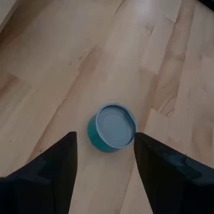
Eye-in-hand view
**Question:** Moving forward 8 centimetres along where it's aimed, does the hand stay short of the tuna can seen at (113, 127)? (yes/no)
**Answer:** Yes.

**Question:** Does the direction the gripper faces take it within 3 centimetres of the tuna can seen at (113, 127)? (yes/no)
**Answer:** No.

